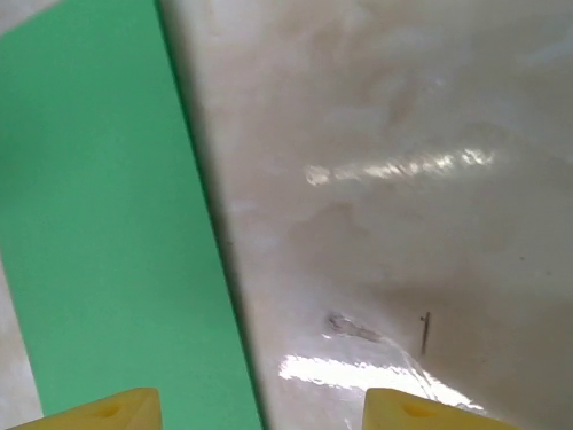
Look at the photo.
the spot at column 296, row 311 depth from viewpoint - 11.9 cm.
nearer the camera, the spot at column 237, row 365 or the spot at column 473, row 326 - The spot at column 473, row 326.
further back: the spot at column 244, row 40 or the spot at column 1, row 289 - The spot at column 1, row 289.
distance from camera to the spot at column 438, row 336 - 10.1 cm.
